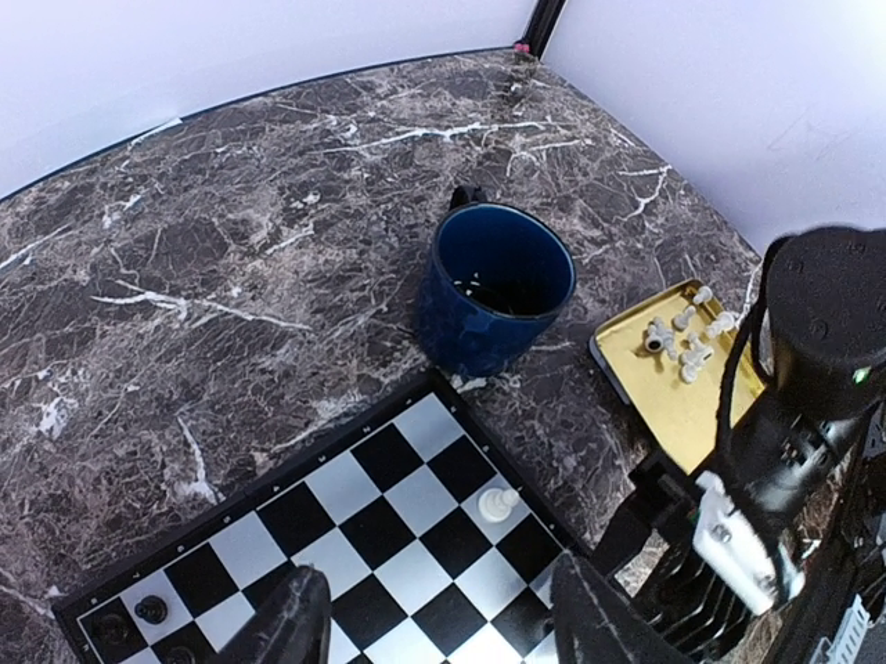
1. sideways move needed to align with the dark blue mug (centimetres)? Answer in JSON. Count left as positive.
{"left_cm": -4.3}
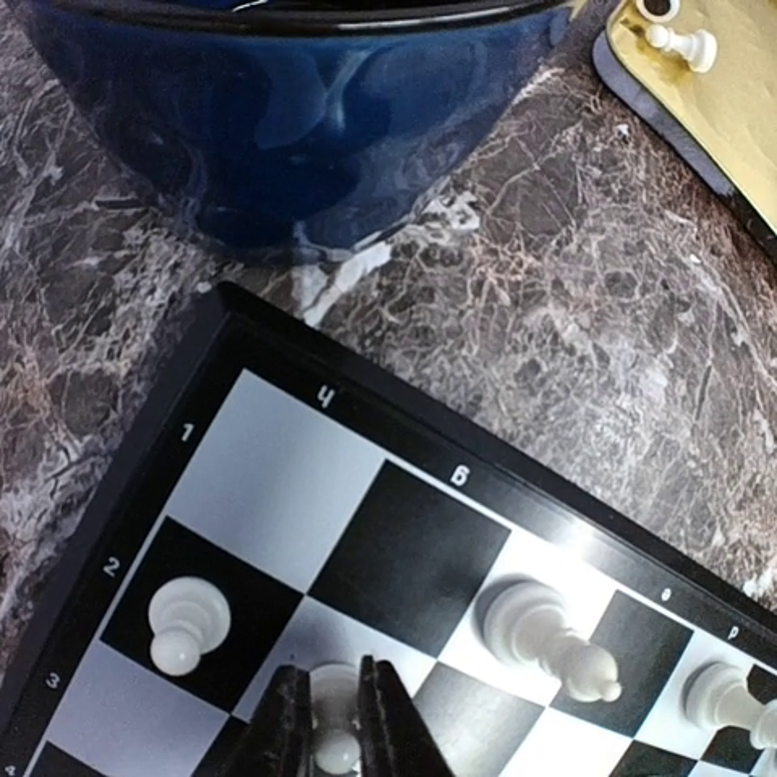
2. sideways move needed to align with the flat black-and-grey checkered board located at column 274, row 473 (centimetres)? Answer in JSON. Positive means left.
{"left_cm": 1.2}
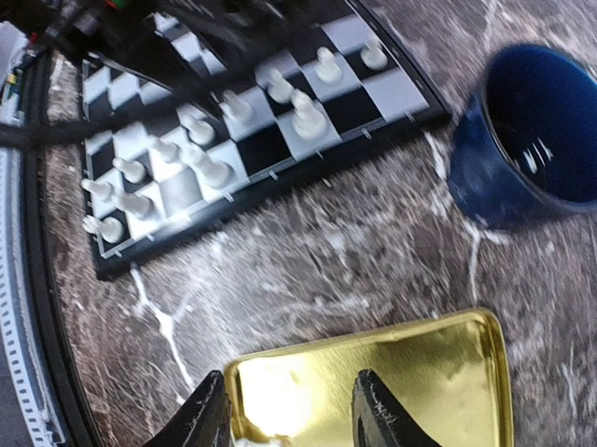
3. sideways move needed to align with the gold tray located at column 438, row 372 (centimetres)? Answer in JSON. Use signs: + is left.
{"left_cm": -9.0}
